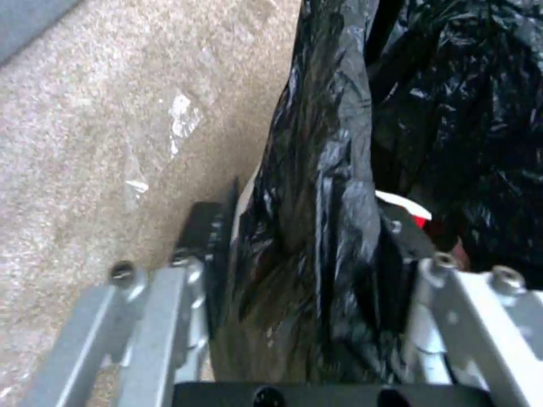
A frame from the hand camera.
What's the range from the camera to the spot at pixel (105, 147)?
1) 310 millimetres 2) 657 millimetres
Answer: 1
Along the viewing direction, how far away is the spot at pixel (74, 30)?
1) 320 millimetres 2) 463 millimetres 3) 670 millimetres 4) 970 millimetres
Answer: 1
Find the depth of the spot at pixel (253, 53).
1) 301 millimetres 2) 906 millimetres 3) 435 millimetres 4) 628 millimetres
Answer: 3
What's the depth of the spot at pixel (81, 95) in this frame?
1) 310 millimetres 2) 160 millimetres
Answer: 1
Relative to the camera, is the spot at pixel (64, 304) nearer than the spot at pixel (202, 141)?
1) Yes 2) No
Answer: 1
